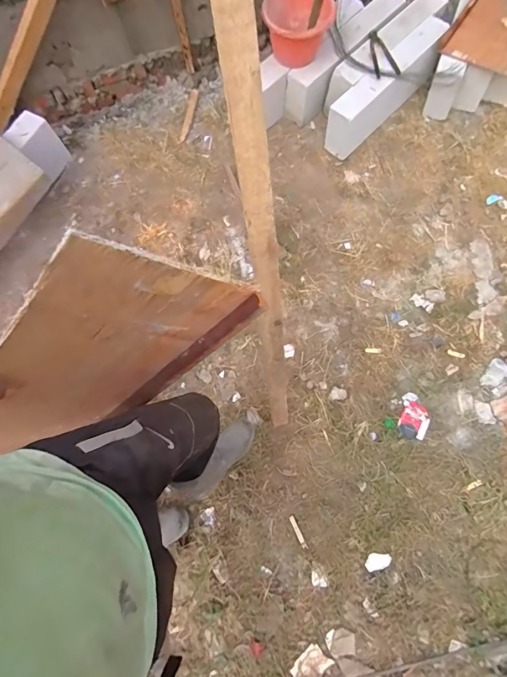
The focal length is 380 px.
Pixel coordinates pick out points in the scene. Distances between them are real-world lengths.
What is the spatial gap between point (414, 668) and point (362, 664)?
0.138 m

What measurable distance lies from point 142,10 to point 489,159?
1.389 meters

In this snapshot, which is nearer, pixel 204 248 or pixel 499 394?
pixel 499 394

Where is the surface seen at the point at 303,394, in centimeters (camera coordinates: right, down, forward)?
(16.8, 18.9, 129.2)

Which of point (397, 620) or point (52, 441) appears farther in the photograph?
point (397, 620)

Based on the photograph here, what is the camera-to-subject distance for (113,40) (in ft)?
4.610

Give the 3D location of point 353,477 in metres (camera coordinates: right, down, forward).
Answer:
(0.312, 0.435, 1.202)

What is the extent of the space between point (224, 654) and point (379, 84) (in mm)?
1909

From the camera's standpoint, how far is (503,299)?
1.325 metres

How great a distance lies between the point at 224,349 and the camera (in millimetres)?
1342

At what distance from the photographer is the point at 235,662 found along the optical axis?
1089 millimetres

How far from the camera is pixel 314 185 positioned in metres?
1.508

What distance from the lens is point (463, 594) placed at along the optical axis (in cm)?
106.8

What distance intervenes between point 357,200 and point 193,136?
718 millimetres

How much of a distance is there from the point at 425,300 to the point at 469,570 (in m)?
0.825

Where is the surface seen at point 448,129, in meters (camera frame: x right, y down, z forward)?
(0.768, -0.821, 1.516)

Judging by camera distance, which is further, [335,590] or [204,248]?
[204,248]

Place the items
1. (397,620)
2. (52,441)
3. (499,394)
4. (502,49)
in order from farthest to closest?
(502,49)
(499,394)
(397,620)
(52,441)

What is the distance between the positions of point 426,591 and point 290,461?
1.676ft

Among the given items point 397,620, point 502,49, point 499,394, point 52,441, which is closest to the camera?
point 52,441

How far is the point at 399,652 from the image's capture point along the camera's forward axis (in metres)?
1.051

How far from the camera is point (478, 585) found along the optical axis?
1.062m

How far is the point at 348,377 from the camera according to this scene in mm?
1300
